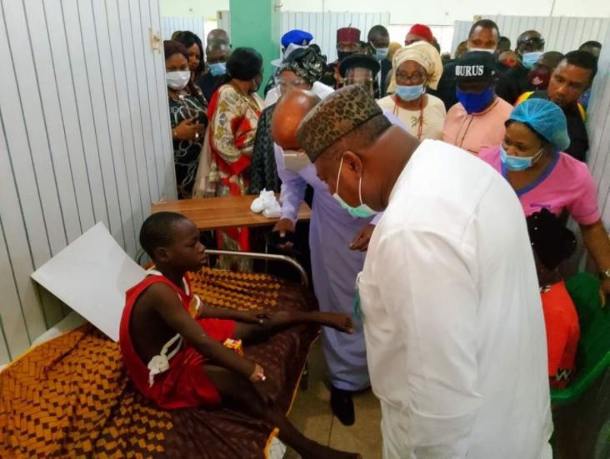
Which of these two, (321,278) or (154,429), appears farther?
(321,278)

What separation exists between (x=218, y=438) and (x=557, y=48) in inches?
345

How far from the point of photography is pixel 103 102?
2.17 metres

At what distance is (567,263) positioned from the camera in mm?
2295

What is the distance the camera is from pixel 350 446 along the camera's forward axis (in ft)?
6.81

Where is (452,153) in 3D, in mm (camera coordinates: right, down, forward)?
(309, -159, 923)

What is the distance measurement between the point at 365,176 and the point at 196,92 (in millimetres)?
2590

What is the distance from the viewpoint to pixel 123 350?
157 cm

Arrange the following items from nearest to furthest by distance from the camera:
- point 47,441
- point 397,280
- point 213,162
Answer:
1. point 397,280
2. point 47,441
3. point 213,162

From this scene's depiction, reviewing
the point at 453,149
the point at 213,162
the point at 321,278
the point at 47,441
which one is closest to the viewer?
the point at 453,149

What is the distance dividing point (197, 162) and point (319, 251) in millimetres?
1404

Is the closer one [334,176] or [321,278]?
[334,176]

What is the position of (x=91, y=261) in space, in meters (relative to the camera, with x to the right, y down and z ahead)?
(-0.98, 0.15, 2.02)

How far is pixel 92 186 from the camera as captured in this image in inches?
83.8

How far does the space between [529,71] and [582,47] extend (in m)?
1.21

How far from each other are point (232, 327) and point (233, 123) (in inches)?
51.1

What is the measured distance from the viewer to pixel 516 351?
0.91m

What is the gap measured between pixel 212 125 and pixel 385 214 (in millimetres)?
2037

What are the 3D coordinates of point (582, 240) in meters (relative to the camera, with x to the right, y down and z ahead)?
(1.26, 0.05, 2.00)

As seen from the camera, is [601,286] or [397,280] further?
[601,286]

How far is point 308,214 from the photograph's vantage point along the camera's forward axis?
2.39 metres

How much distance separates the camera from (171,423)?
1.53 meters

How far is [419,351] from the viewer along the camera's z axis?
2.63ft
